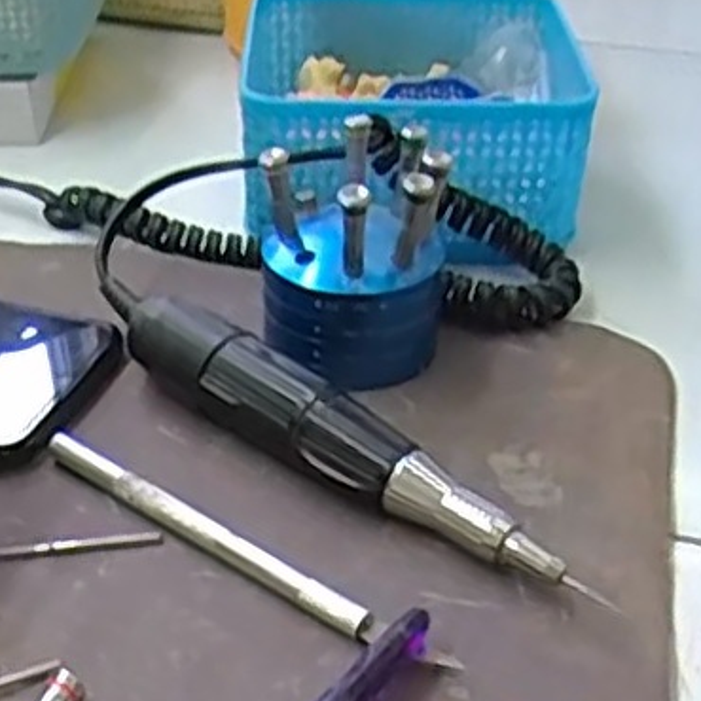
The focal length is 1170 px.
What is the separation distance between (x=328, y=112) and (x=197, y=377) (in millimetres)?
120

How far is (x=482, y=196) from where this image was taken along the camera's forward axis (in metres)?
0.439

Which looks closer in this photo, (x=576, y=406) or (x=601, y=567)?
(x=601, y=567)

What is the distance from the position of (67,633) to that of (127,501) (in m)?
0.049

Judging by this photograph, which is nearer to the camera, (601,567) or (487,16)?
(601,567)

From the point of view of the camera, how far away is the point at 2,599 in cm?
29.7

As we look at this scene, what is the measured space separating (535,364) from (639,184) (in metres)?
0.150

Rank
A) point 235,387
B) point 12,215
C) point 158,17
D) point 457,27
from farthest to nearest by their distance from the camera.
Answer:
point 158,17 > point 457,27 > point 12,215 > point 235,387

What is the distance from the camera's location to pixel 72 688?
0.264 m

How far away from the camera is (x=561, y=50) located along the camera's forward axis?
498mm

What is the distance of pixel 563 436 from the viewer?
36.0 cm

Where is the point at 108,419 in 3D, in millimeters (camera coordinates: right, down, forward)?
(-76, 22, 365)

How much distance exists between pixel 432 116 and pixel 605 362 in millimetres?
108

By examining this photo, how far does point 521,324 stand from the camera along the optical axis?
16.20 inches

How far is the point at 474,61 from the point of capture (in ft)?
1.760

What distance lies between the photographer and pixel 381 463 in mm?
319

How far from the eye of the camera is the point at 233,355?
1.155 feet

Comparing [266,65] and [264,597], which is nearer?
[264,597]

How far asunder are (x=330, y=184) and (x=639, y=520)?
174 mm

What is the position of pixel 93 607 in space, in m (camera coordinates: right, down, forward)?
(-0.066, 0.066, 0.295)

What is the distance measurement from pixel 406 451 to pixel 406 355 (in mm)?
59

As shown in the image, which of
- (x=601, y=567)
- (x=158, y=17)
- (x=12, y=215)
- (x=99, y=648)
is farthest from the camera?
(x=158, y=17)

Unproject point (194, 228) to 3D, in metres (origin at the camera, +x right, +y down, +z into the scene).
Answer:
(-0.059, -0.046, 0.449)
